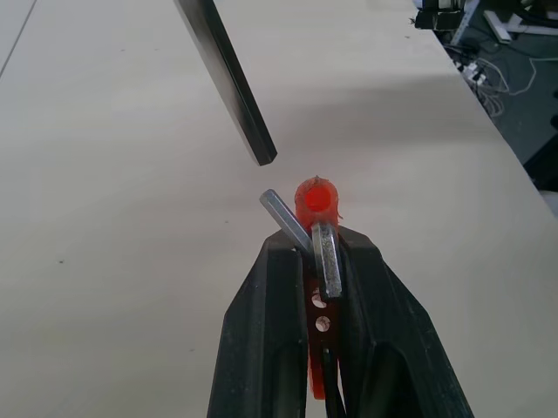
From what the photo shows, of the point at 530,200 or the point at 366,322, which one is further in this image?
the point at 530,200

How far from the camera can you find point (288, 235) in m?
0.084

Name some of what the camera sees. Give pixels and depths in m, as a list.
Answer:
- hex key holder [315,201]: 0.084 m

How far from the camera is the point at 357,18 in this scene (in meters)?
0.345

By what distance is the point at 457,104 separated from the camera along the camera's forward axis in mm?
284

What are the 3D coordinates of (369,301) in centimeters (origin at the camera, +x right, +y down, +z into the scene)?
(1.7, 1.8, 6.5)

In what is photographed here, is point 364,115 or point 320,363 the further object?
point 364,115

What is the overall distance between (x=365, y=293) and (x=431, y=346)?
0.047 ft

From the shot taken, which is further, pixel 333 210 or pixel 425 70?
pixel 425 70

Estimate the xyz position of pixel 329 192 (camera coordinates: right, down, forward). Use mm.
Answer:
(12, -4, 86)

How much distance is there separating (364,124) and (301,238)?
0.200 meters

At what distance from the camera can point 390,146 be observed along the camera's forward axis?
0.249 metres

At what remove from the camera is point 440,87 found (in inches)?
11.59

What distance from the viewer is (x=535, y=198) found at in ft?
0.777

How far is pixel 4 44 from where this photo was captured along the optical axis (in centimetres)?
27.3

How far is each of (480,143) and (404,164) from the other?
0.072 m

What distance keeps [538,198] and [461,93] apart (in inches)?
4.37

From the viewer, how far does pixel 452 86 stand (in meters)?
0.297
